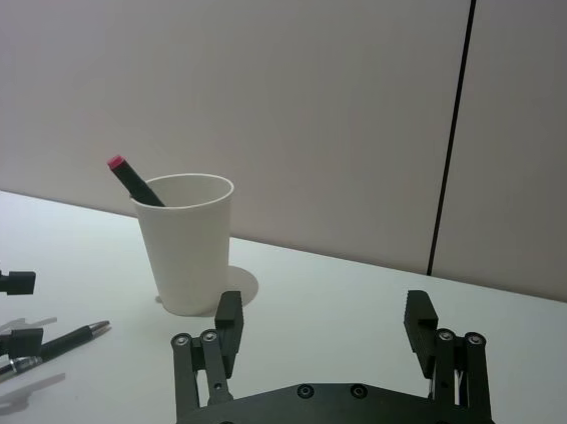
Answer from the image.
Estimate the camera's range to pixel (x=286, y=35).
Pixel (x=286, y=35) sits about 15.7 in away.
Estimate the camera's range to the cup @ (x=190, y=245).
The cup @ (x=190, y=245) sits about 12.8 in away.
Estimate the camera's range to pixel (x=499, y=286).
Pixel (x=499, y=286) sits about 16.0 in away.
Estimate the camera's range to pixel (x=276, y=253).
Pixel (x=276, y=253) sits about 18.7 in away.
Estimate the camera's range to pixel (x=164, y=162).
Pixel (x=164, y=162) sits about 20.5 in away.
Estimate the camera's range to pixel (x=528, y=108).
Pixel (x=528, y=108) sits about 13.3 in away.
